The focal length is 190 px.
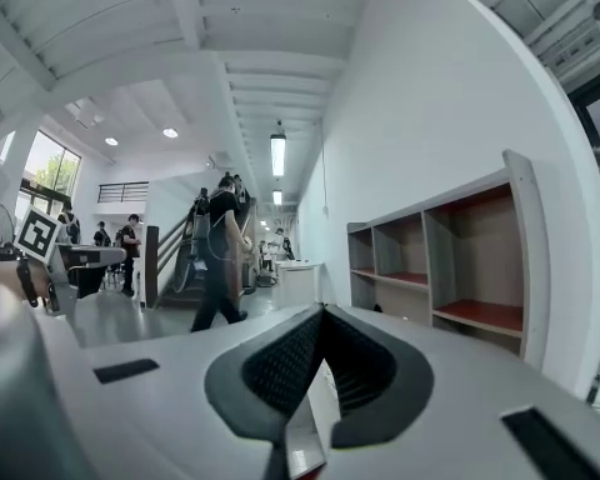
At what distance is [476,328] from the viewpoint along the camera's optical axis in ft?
1.272

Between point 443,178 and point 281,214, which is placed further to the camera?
point 281,214

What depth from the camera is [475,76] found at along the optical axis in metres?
0.272

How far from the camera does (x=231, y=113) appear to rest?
2.014m

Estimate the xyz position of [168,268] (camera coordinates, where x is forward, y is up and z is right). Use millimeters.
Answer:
(3581, -637, -2712)

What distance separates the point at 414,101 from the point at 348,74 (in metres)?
1.069

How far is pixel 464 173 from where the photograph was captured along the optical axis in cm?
41.1

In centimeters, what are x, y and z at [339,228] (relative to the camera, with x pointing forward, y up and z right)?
(173.1, 10.8, 36.6)

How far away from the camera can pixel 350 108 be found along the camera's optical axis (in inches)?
49.29

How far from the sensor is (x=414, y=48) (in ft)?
1.502

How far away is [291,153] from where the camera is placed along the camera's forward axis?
130.87 inches

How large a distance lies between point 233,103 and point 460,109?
2.453 meters

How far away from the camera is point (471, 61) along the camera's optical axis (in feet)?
0.853

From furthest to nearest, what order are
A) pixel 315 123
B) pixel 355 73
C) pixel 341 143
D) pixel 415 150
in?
pixel 315 123 → pixel 341 143 → pixel 355 73 → pixel 415 150

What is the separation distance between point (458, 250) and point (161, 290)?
430.2 cm

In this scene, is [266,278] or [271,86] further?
[266,278]

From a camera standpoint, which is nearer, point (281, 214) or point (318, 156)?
point (318, 156)

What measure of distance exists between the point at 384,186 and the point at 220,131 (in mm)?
2434

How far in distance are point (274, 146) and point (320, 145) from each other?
0.648 m

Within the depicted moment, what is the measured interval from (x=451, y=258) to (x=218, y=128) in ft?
9.286

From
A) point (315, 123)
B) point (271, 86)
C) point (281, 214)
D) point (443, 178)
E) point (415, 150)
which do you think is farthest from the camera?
point (281, 214)

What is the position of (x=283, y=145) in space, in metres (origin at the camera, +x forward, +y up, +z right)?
(2.393, 1.285, -0.256)

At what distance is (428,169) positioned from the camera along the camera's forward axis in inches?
22.33
